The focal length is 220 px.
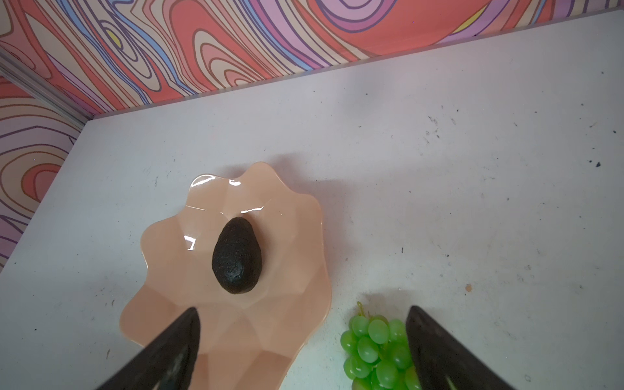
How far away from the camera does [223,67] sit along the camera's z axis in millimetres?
496

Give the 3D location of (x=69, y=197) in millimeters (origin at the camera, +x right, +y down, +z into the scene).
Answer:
(-504, 7, 476)

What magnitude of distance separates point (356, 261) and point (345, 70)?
34.8 cm

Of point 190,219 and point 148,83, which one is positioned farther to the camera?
point 148,83

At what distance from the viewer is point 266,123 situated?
42.7 cm

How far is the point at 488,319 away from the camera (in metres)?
0.224

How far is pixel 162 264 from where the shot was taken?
0.297 metres

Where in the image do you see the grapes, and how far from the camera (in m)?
(372, 347), 0.200 m

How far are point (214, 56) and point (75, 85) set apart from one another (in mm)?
389

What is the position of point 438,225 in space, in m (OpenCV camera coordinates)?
(0.171, 0.038, 0.273)

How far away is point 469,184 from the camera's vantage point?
28.5 cm

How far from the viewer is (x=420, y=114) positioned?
1.148 feet

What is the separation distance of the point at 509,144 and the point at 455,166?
74mm

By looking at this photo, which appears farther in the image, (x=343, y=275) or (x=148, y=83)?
(x=148, y=83)

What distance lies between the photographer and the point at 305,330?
0.700ft

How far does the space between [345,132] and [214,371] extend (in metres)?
0.349

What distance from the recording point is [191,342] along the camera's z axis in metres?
0.087

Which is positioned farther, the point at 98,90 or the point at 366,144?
the point at 98,90
